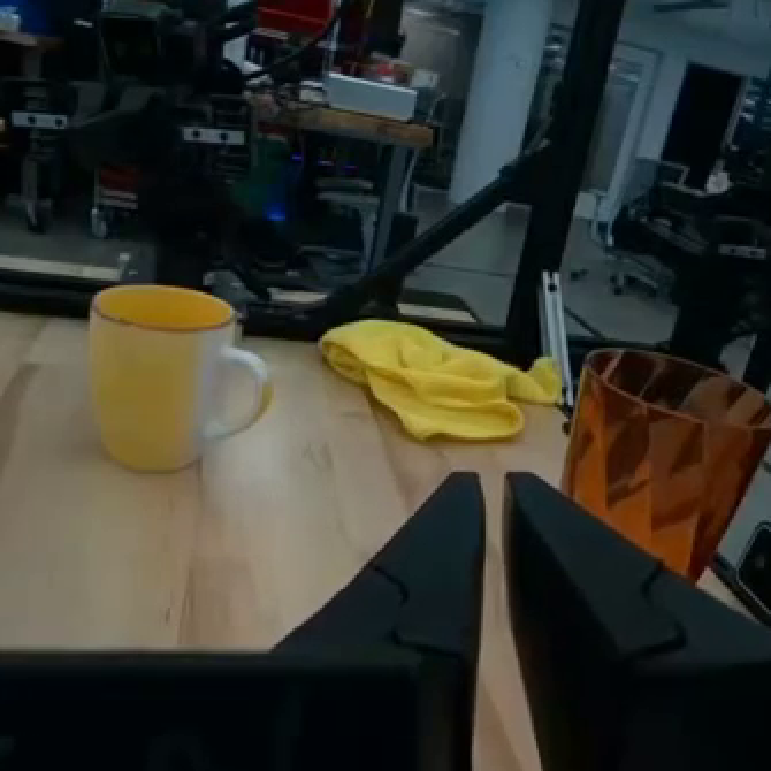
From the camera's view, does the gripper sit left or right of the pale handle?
right
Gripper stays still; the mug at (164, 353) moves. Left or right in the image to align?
right
